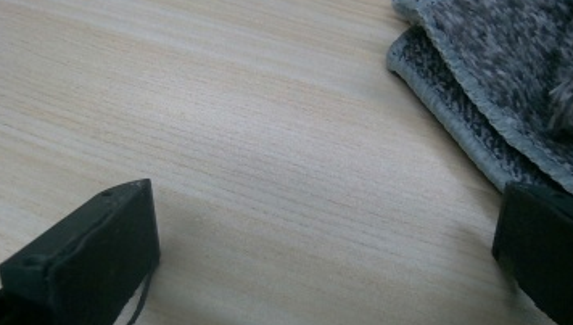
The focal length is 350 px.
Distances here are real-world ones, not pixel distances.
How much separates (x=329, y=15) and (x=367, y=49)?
2.3cm

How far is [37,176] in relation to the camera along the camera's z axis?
11.0cm

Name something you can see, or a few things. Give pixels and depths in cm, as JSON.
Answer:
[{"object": "grey cloth", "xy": [533, 65], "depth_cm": 10.6}]

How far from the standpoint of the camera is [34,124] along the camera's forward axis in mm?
120

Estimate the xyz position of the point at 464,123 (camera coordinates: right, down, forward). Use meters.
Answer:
(0.055, -0.012, 0.106)

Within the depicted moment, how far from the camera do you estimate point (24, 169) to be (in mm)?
112

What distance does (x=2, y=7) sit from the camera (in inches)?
5.81

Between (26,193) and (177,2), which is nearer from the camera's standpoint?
(26,193)

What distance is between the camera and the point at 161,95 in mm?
124

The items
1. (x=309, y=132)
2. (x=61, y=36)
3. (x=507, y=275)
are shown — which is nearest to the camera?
(x=507, y=275)

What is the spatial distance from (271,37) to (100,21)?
0.070 meters

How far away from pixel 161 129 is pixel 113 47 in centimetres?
4.5

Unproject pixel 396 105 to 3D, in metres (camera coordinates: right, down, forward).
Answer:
(0.038, -0.020, 0.120)

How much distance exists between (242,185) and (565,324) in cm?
8.3

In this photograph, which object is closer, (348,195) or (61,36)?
(348,195)

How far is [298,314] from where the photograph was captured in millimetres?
90

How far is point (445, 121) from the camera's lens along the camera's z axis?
0.110 m

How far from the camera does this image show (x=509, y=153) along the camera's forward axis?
100 millimetres
